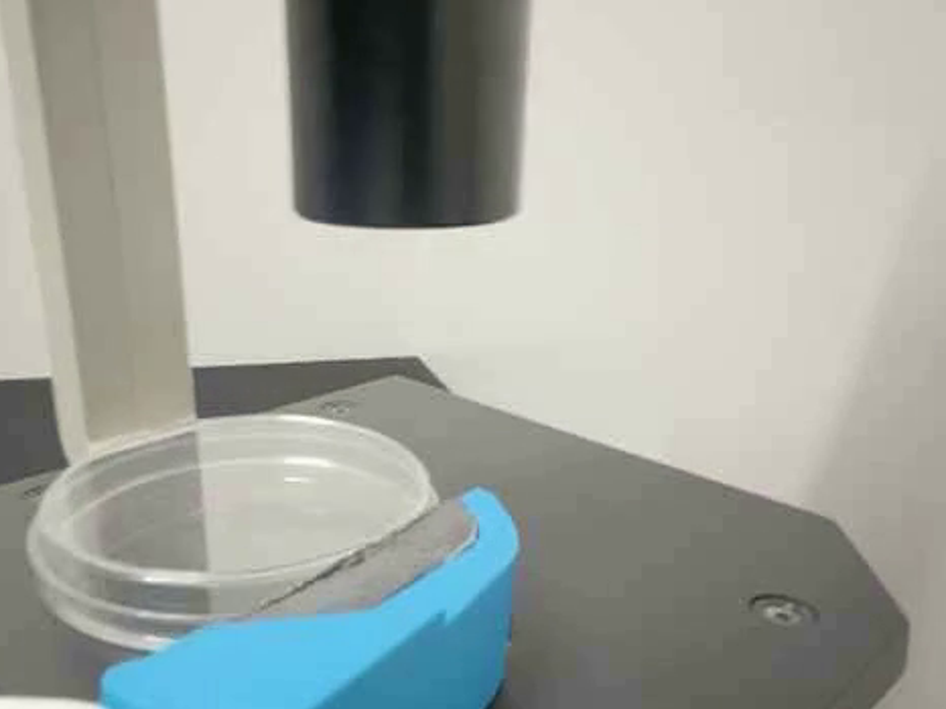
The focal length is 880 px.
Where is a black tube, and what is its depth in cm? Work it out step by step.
Position in the image: (411, 76)
Edge pixels: (289, 80), (524, 80)
Size in the image = 524 − 289 = 235 px
Physical size ≈ 4.2 cm
Distance from the camera = focal length × physical size / size in the image = 880 × 4.2 / 235 = 15.7 cm
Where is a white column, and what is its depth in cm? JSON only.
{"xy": [96, 173], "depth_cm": 26.0}
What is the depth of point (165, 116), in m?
0.27
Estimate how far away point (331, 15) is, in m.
0.15
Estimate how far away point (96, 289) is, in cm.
26.9
